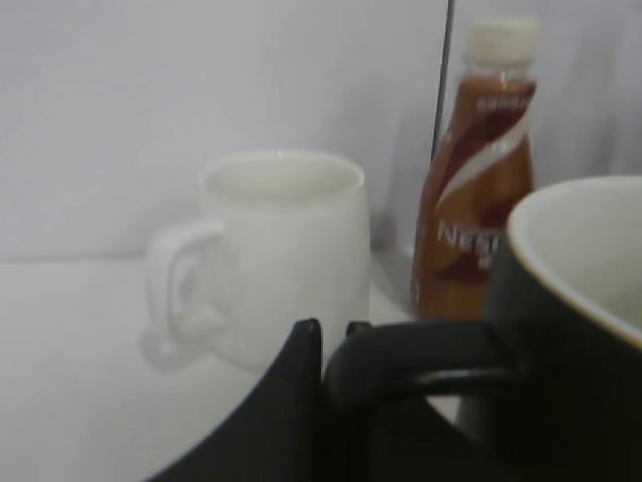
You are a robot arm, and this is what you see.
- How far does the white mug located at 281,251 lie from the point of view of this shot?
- 0.211 m.
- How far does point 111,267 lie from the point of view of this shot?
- 0.322 m.
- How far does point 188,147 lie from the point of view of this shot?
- 0.317 m.
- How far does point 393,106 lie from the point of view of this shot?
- 0.323 m.
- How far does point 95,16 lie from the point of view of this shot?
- 0.281 m.
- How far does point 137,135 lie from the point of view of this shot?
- 0.310 m.
